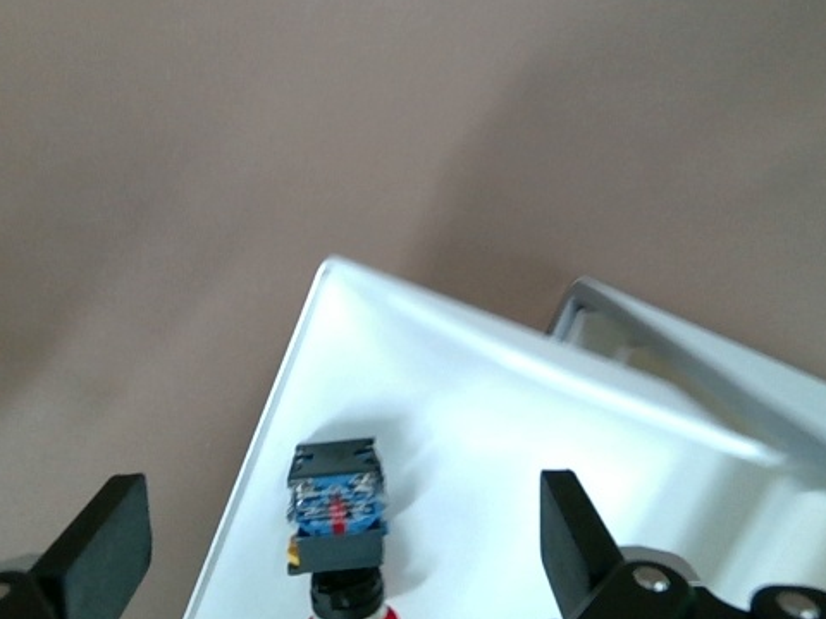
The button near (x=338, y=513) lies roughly 93 mm from the fingertips.
